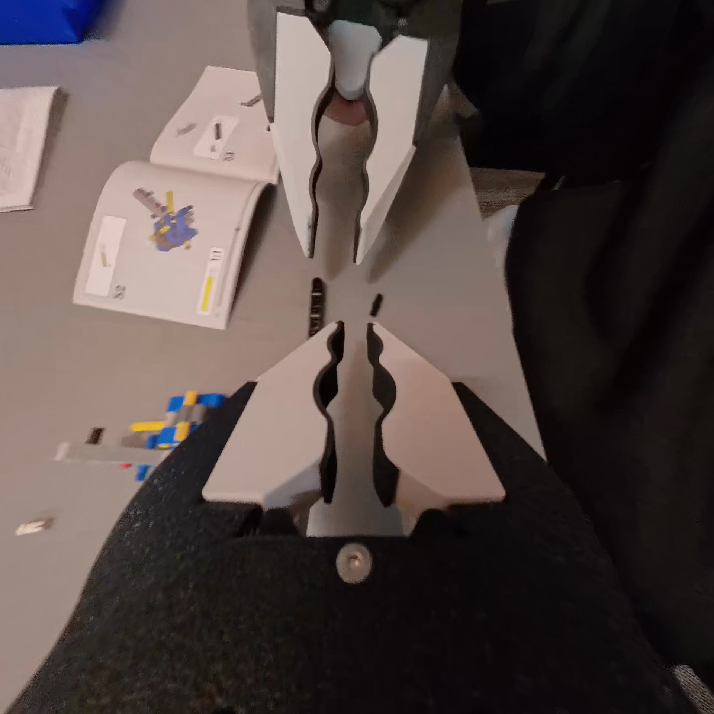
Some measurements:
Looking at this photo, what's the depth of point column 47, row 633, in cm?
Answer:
I'd say 14.0 cm.
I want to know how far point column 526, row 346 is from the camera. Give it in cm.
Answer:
The camera is 22.9 cm from point column 526, row 346.
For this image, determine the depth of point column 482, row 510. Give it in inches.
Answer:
Estimated at 2.4 in.
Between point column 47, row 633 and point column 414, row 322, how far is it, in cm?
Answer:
Close to 24.7 cm.
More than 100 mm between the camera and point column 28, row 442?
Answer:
yes
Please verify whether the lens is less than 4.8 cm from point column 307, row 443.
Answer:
no
